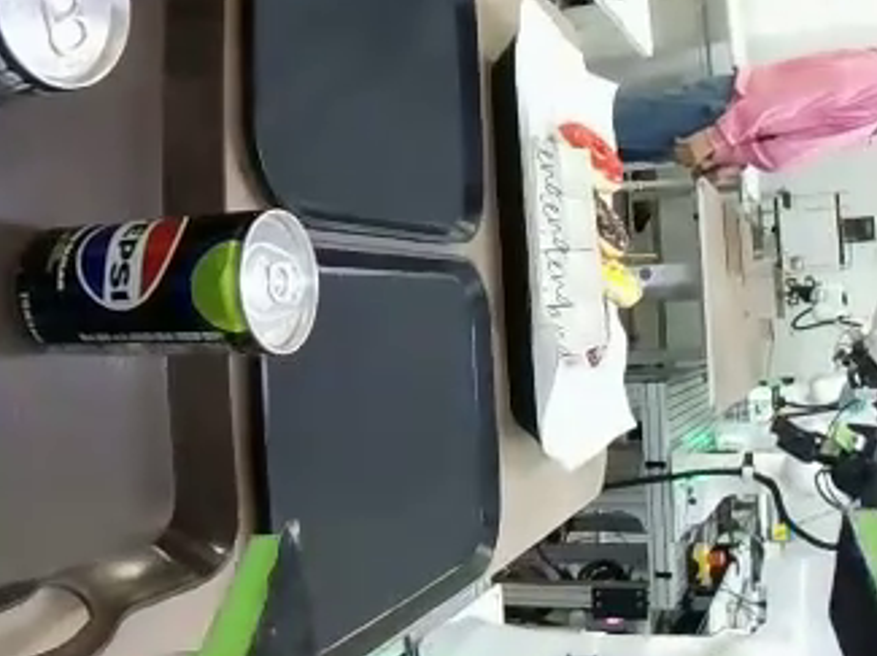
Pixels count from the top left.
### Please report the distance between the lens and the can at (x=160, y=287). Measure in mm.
320 mm

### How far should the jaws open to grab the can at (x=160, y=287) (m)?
0.045 m

